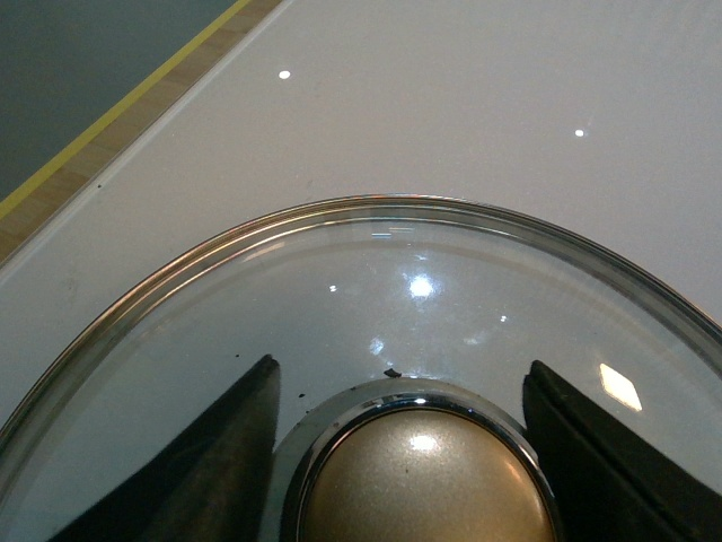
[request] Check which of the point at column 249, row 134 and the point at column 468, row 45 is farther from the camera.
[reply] the point at column 468, row 45
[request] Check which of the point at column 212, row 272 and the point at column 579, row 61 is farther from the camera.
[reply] the point at column 579, row 61
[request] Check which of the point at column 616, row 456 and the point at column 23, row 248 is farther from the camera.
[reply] the point at column 23, row 248
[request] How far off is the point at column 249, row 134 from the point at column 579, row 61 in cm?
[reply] 19.3 centimetres
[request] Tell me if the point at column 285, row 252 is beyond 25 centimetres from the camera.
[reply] nope
